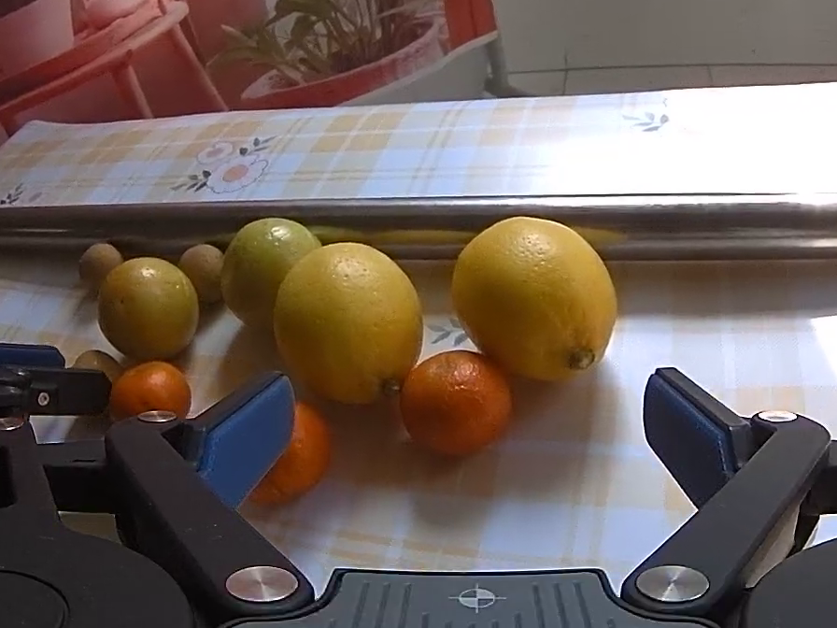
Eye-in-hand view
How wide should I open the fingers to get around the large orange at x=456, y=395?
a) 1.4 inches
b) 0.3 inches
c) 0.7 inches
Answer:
a)
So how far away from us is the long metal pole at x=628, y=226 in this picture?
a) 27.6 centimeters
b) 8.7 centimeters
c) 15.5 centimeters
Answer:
a)
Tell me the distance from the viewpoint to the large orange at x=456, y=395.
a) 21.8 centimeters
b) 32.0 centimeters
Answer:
a)
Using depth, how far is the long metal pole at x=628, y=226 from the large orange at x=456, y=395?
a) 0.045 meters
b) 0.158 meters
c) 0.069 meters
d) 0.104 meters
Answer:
d)
